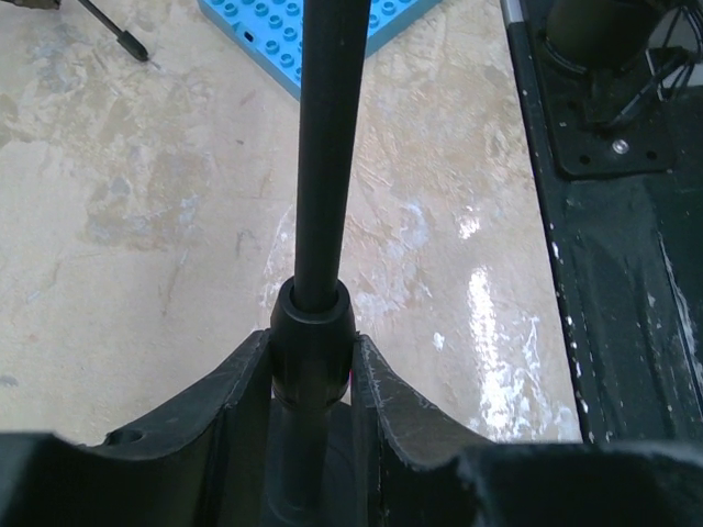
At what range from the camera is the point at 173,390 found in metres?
0.271

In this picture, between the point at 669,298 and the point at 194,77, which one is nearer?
the point at 669,298

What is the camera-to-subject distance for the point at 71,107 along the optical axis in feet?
1.114

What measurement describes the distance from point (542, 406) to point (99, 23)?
1.376 ft

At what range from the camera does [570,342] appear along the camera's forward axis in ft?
0.888

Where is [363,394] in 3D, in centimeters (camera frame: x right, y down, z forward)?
(0.2, 2.7, 9.7)

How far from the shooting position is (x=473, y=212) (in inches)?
11.85

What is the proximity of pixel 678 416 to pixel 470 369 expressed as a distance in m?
0.109

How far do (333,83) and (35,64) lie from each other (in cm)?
38.0

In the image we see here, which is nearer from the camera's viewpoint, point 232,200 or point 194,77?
point 232,200

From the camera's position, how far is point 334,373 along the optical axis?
133 millimetres

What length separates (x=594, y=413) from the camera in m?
0.257

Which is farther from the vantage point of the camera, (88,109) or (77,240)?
(88,109)

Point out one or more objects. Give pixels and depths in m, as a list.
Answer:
- stand (320, 165): 0.097 m

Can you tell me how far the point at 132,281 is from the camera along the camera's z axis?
0.964ft

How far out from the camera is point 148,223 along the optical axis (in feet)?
1.006

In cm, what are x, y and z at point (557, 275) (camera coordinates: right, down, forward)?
(12.3, 0.7, 28.4)

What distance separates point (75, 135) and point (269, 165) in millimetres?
146
